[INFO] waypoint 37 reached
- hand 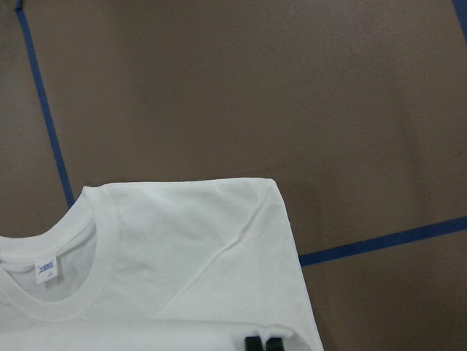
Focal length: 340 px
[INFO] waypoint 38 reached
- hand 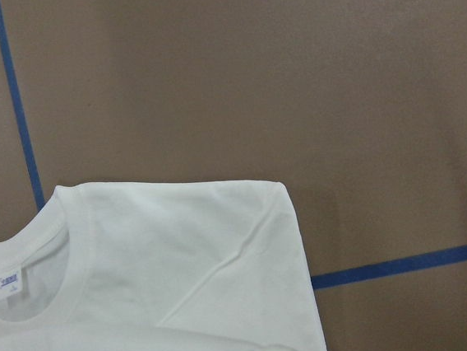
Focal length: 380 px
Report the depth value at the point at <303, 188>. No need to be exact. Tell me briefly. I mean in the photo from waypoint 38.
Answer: Estimated at 28 cm.
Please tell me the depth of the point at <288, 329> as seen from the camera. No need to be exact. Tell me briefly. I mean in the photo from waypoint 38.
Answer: Estimated at 27 cm.
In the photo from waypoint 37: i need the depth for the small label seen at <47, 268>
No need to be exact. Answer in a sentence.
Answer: The camera is 37 cm from the small label seen at <47, 268>.
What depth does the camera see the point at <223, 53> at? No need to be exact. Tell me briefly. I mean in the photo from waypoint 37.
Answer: About 31 cm.
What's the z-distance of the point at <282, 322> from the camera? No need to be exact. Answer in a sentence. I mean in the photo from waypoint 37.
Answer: The camera is 30 cm from the point at <282, 322>.
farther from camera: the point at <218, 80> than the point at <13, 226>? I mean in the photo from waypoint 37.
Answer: no
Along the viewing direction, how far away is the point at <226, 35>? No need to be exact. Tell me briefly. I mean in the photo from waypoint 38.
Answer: Close to 29 cm.
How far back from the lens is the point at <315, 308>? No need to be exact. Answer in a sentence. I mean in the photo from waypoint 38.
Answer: That's 27 cm.
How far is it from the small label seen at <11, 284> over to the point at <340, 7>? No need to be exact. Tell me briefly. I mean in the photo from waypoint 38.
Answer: Roughly 36 cm in a straight line.
